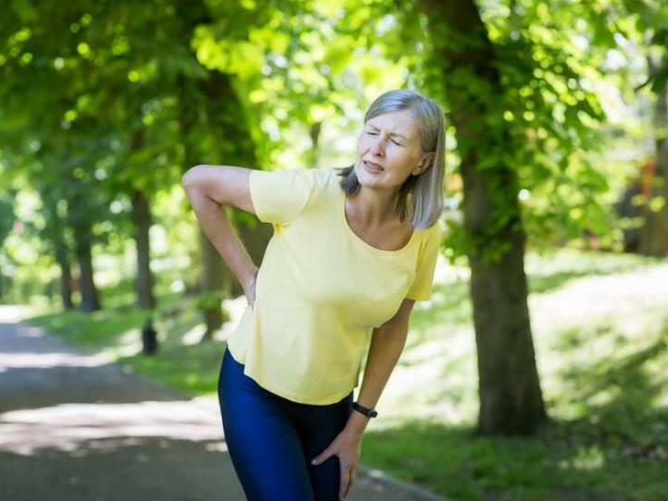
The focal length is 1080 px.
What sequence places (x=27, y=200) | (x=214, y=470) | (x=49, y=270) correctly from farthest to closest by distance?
(x=49, y=270)
(x=27, y=200)
(x=214, y=470)

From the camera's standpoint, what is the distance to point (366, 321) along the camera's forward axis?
3738mm

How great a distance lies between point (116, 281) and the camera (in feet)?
212

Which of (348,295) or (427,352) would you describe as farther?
(427,352)

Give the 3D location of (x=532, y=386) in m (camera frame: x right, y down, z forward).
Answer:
(1.87, 1.29, 10.17)

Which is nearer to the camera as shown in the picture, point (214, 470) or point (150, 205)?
point (214, 470)

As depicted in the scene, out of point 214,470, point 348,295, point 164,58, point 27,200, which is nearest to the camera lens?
point 348,295

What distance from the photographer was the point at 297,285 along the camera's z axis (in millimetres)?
3607

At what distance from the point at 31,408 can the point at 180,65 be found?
4980 mm

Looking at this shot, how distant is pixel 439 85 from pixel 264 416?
21.1 feet

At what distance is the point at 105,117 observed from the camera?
15134 mm

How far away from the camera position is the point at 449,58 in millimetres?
9524

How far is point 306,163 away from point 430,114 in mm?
17281

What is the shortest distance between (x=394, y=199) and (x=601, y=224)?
6816 millimetres

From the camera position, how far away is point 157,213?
3971 centimetres

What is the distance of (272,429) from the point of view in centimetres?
366

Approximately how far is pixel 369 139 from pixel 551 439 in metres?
6.98

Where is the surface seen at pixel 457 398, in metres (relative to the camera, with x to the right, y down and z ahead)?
(1.48, 1.77, 12.89)

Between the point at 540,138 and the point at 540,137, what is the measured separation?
129 mm

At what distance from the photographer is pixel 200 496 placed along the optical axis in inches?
320

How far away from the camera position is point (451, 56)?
9.52m

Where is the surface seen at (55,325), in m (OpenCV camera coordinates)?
(-9.70, 2.60, 37.64)

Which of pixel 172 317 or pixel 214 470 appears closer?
pixel 214 470
